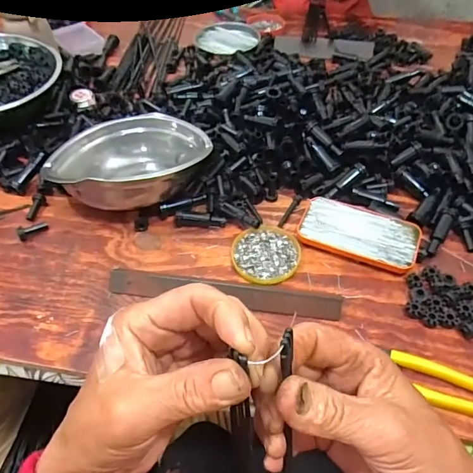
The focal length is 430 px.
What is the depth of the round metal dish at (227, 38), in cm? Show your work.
Edge pixels: (195, 39), (260, 39)
Physical size ≈ 13.7 cm
Apparent size = 260 - 195 = 65 px
Distance from the camera = focal length * physical size / apparent size = 430 * 13.7 / 65 = 90.6 cm
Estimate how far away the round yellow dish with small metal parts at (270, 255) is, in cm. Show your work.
Edge pixels: (231, 255), (301, 255)
Physical size ≈ 8.7 cm
Apparent size = 301 - 231 = 70 px
Distance from the camera = focal length * physical size / apparent size = 430 * 8.7 / 70 = 53.4 cm
